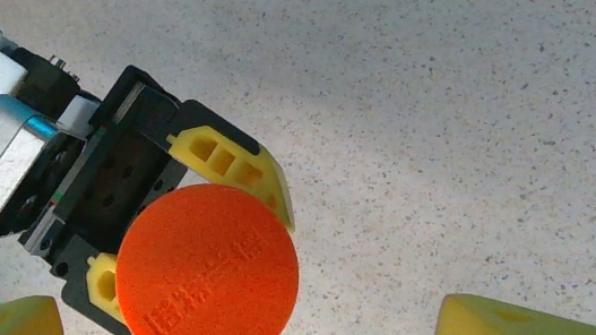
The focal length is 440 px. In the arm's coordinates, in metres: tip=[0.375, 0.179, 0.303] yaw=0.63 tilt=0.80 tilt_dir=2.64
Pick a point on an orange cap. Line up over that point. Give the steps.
Orange cap: pixel (208, 260)
Where the gripper would land: (289, 306)
Error right in the image ≈ -0.020 m
Error up in the image ≈ 0.012 m
Image right, in the arm's axes = (cos(yaw), sin(yaw)) = (cos(0.63), sin(0.63)) = (0.808, 0.589)
Image up, in the arm's axes = (-sin(yaw), cos(yaw)) = (-0.589, 0.808)
Move = error right · image right + error up · image up = -0.020 · (0.808, 0.589) + 0.012 · (-0.589, 0.808) = (-0.023, -0.002) m
New position = tip + move = (0.375, 0.179) + (-0.023, -0.002) = (0.352, 0.177) m
Distance to move = √((-0.023)² + (-0.002)²) = 0.023 m
Already lined up (within 0.02 m)? 0.023 ≥ 0.02, so no
